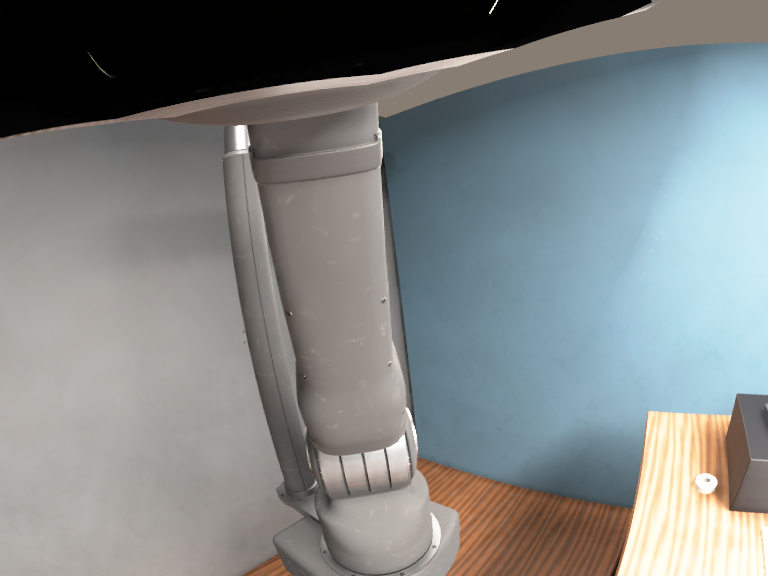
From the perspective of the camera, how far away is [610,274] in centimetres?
108.9

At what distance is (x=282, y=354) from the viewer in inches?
19.47

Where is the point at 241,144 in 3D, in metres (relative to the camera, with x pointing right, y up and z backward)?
(-0.199, 0.200, -0.439)

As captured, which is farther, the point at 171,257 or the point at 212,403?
the point at 212,403

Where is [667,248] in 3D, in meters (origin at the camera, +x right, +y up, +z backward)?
(0.964, 0.134, -0.930)

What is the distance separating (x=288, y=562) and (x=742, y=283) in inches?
57.01

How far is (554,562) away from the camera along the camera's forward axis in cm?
96.3

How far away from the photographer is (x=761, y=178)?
0.637 metres

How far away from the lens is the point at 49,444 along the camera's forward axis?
625 millimetres

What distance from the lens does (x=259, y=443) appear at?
1.191 metres

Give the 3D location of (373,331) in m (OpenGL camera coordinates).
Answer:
(-0.007, -0.028, -0.230)

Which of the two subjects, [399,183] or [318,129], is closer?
[318,129]

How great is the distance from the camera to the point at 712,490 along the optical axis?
38.3cm

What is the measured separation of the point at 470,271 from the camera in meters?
1.475

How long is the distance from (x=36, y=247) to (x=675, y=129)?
1991 millimetres

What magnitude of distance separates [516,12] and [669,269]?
1.339m

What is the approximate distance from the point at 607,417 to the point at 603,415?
0.065 ft

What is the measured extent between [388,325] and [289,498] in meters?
0.452

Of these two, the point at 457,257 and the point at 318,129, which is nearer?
the point at 318,129

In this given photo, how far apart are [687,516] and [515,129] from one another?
132.4cm

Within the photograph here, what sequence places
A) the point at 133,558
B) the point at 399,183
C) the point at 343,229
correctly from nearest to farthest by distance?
1. the point at 343,229
2. the point at 133,558
3. the point at 399,183

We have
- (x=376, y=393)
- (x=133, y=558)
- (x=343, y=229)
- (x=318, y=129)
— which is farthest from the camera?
(x=133, y=558)

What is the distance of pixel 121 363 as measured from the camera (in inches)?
32.99
